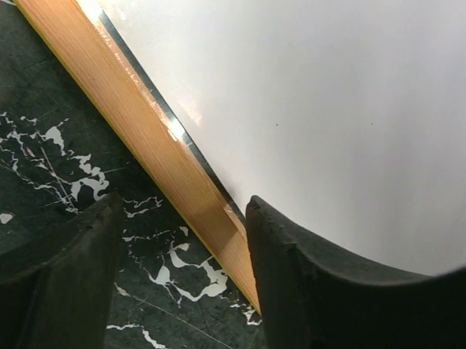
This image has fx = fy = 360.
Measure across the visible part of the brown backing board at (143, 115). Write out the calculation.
True size ~ 1.9 cm
Opposite edges: (119, 135), (158, 105)
Size in the image = sqrt((158 - 119)**2 + (135 - 105)**2) = 49 px
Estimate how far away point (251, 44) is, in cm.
15.1
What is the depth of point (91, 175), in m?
0.144
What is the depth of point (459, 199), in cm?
23.8
